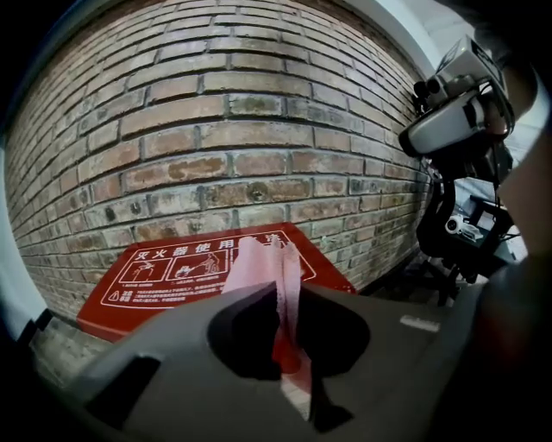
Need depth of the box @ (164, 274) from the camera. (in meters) about 0.133 meters
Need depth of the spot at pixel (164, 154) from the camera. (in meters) about 0.189 meters
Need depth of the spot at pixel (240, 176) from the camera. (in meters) about 0.250 meters
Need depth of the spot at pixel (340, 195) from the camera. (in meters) about 0.342 meters
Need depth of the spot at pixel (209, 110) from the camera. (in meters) about 0.191 meters
